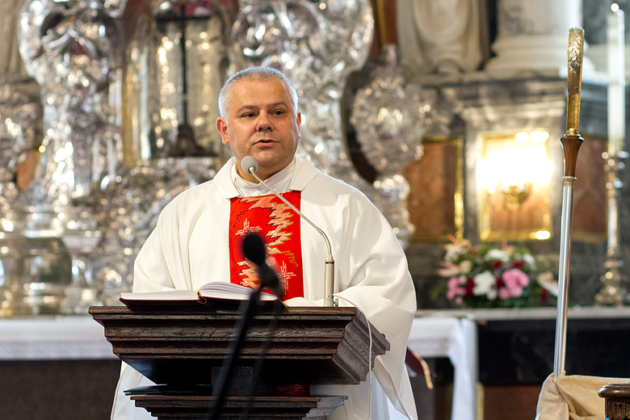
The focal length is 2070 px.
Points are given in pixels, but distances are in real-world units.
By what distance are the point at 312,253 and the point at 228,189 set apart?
1.23 feet

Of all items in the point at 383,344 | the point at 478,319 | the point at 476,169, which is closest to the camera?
the point at 383,344

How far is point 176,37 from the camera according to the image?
15.4 metres

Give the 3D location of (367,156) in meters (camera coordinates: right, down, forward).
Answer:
(0.39, -0.40, 15.43)

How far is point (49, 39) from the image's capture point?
1475cm

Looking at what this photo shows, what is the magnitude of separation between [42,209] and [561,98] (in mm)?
3997

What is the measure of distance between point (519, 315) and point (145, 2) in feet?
13.0

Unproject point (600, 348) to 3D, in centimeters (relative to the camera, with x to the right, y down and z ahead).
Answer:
(189, 92, 1373)

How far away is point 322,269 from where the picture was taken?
6.78m

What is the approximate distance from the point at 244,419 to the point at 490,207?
38.8 feet

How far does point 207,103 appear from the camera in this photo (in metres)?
15.3

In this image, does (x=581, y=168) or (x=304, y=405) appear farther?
(x=581, y=168)

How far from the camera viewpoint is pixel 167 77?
1539 cm

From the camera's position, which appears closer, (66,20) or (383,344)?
(383,344)

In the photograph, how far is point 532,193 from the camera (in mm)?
15779

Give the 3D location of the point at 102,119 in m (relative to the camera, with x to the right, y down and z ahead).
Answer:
(-1.55, -0.66, 15.17)

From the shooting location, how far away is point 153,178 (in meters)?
14.7

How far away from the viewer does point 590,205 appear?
52.5 ft

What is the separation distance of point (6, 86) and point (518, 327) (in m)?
4.57

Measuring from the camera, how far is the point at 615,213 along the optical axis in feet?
50.5

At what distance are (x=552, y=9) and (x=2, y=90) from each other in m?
4.26

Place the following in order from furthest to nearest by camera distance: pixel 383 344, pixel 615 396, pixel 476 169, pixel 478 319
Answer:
pixel 476 169
pixel 478 319
pixel 383 344
pixel 615 396
